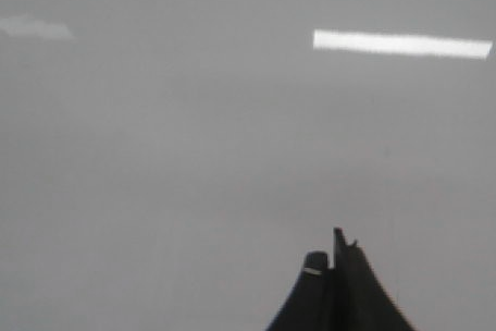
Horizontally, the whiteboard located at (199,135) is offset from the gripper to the left.
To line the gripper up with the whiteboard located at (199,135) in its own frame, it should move 9.7 cm to the left and 5.8 cm down.
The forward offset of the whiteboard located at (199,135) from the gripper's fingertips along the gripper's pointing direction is 26.7 cm.
